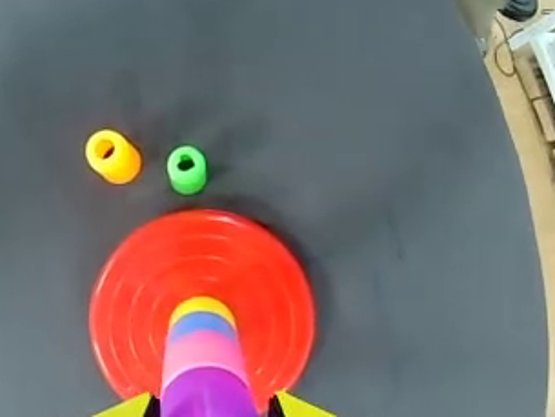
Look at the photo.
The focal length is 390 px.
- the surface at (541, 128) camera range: 128.9 centimeters
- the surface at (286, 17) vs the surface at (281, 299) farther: The surface at (286, 17)
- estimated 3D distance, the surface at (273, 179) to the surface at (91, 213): 14.5 centimeters
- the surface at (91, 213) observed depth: 27.3 centimeters
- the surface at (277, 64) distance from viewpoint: 31.4 centimeters
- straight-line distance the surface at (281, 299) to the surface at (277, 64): 19.3 centimeters
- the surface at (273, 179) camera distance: 30.4 centimeters
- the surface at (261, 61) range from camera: 31.1 centimeters
